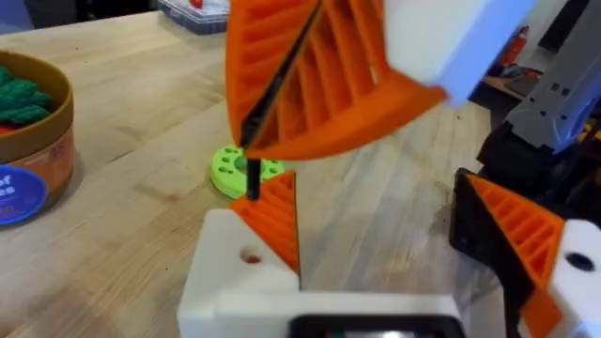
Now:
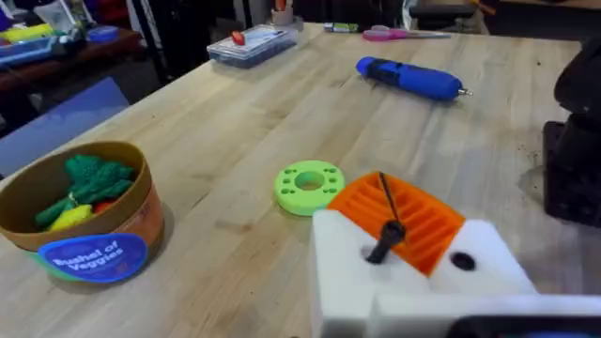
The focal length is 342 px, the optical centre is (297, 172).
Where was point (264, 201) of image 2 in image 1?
[196, 174]
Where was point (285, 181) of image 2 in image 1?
[223, 159]
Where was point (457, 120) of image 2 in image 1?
[390, 145]
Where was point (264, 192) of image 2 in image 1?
[197, 166]
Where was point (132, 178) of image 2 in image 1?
[50, 108]
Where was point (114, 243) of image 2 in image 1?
[6, 178]
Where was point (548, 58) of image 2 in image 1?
[465, 115]
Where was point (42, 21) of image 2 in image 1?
out of view
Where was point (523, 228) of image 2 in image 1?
[430, 253]
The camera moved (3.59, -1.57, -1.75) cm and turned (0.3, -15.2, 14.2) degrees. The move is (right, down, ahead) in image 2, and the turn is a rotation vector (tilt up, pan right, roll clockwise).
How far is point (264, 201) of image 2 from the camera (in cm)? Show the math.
Match in image 1: (196, 174)
Lens distortion: small
With the camera's turn undone = (196, 174) rotated by (-0.3, 15.2, -14.2) degrees = (292, 188)
Parallax in x = 292 - 264 = 28 px
Pixels from centre = 292 - 297 = -5 px
Depth = (focal length · move right - pixels from centre · move ahead) / parallax = (342 · 3.59 - (-5) · (-1.75)) / 28 = (1227.78 - 8.75) / 28 = 1219.03 / 28 = 43.5 cm
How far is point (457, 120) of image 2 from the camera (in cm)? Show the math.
Match in image 1: (390, 145)
Lens distortion: small
With the camera's turn undone = (390, 145) rotated by (-0.3, 15.2, -14.2) degrees = (486, 107)
Parallax in x = 486 - 457 = 29 px
Pixels from centre = 486 - 297 = 189 px
Depth = (focal length · move right - pixels from centre · move ahead) / parallax = (342 · 3.59 - 189 · (-1.75)) / 29 = (1227.78 - (-330.75)) / 29 = 1558.53 / 29 = 53.7 cm
